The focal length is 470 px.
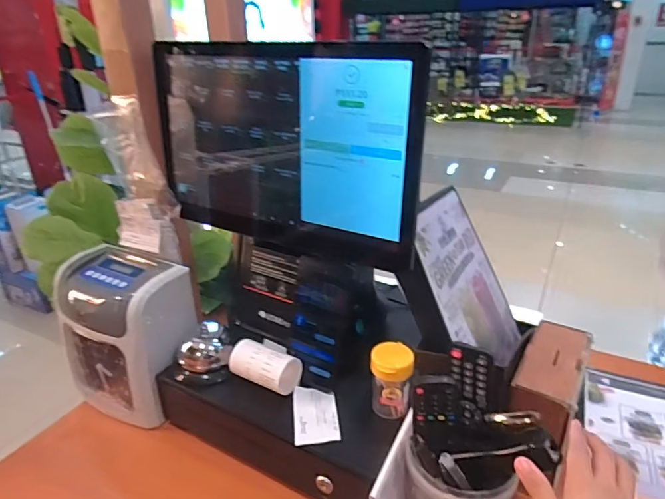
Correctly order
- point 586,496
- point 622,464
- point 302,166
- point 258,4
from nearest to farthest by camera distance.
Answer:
point 586,496, point 622,464, point 302,166, point 258,4

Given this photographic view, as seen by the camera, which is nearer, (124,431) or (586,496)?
(586,496)

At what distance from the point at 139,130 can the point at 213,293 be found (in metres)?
0.40

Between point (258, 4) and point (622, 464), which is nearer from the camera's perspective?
point (622, 464)

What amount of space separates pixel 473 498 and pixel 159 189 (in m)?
0.53

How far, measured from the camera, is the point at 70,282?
662 millimetres

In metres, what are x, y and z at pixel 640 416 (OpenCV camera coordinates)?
(0.434, 0.234, 0.662)

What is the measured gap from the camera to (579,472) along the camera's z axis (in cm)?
40.0

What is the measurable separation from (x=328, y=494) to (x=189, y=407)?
0.23 metres

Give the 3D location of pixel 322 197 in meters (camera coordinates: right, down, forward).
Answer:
(-0.011, -0.060, 0.545)

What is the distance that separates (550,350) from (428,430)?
0.20 meters

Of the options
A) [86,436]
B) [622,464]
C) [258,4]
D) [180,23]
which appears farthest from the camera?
[258,4]

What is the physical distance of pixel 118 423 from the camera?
67.9 centimetres

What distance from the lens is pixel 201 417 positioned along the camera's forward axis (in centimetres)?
63.7

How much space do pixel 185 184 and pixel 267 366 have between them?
0.948 ft

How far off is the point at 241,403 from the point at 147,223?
0.926ft

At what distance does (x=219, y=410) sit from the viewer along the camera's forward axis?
622mm

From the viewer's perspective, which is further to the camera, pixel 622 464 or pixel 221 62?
pixel 221 62

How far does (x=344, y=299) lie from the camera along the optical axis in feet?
1.91

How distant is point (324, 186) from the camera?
0.54 metres

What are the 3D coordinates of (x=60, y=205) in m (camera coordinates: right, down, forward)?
(-0.459, -0.075, 0.793)

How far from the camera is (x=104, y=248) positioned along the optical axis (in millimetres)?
718

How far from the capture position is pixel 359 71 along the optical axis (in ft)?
1.54
